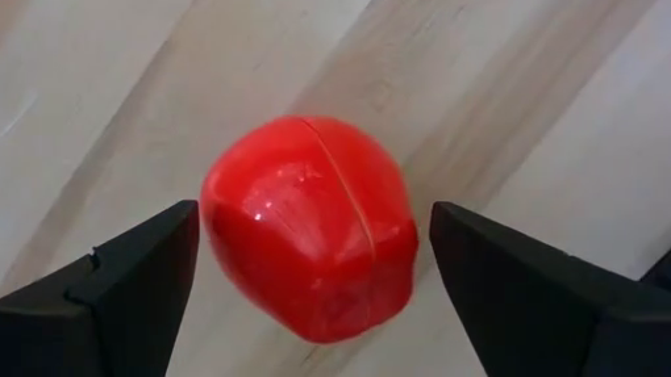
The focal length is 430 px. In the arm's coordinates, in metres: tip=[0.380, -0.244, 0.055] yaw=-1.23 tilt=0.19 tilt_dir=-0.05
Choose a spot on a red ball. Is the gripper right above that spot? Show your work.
Red ball: pixel (307, 217)
Spot straight below the gripper: (316, 218)
Error right in the image ≈ -0.004 m
Error up in the image ≈ 0.004 m
Image right, in the arm's axes = (cos(yaw), sin(yaw)) = (cos(-1.23), sin(-1.23)) = (0.334, -0.942)
Image up, in the arm's axes = (-sin(yaw), cos(yaw)) = (0.942, 0.334)
Move = error right · image right + error up · image up = -0.004 · (0.334, -0.942) + 0.004 · (0.942, 0.334) = (0.002, 0.005) m
Goal = tip + move = (0.380, -0.244) + (0.002, 0.005) = (0.382, -0.239) m
Length of the move = √(0.002² + 0.005²) = 0.005 m
Lined up (within 0.02 m)? 0.005 < 0.02, so yes
